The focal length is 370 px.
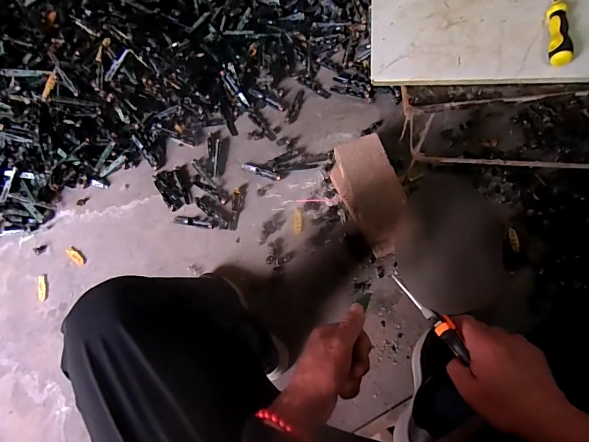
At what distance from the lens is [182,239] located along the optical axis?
2.791ft

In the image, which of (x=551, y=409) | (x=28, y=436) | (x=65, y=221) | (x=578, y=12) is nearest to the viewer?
(x=551, y=409)

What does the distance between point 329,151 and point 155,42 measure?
1.555 ft

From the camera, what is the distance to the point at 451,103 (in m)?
0.425

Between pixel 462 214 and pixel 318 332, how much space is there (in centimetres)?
55.5

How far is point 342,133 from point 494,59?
1.597 ft

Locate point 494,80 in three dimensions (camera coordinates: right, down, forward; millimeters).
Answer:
(223, -157, 416)

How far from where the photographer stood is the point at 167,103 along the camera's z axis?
2.981 feet

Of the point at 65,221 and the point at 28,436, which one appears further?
the point at 65,221

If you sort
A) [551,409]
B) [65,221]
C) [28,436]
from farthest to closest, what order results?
[65,221] → [28,436] → [551,409]

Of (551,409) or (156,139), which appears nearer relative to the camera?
(551,409)

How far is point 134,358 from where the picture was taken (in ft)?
1.052

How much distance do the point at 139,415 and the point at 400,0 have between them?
52.4cm

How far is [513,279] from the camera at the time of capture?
0.743 meters

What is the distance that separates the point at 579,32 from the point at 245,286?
2.219 ft

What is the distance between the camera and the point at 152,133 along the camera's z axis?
2.994 ft

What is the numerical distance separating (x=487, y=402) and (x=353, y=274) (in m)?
0.461

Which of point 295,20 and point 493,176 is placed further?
point 295,20

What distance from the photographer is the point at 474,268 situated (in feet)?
2.558

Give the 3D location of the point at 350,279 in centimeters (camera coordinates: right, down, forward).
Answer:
(11.7, 12.2, 78.7)

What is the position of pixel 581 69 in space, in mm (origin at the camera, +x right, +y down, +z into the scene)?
(312, -165, 405)

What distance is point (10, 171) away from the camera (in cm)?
85.2

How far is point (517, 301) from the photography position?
729mm
